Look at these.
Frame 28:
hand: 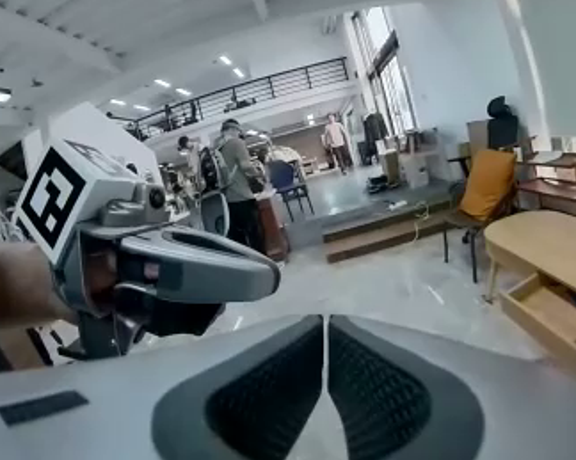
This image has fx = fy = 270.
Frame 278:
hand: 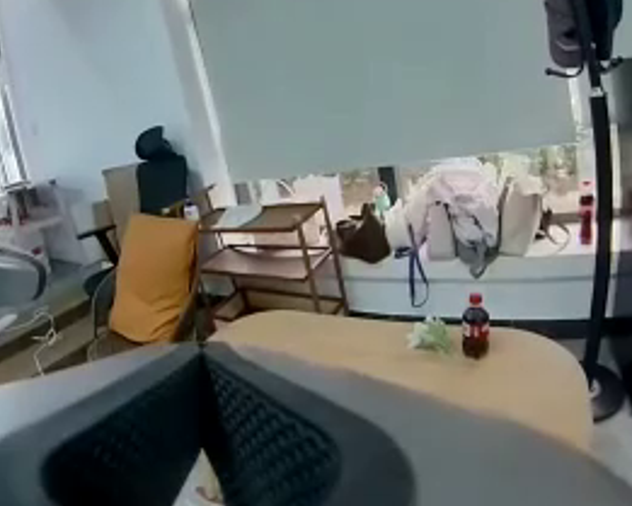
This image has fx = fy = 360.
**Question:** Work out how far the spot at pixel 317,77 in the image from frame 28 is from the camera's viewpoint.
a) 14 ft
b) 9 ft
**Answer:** a

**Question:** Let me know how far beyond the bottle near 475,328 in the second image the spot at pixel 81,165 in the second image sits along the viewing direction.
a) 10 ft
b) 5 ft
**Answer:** b

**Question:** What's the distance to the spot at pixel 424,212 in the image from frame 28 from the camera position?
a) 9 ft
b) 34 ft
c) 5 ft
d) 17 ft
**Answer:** a

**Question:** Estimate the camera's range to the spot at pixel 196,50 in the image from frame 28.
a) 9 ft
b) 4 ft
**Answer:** a

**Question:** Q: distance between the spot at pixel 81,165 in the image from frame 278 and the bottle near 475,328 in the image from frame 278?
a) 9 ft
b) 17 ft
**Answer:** a

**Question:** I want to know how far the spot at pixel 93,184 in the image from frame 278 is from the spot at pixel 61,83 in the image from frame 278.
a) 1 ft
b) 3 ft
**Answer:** b

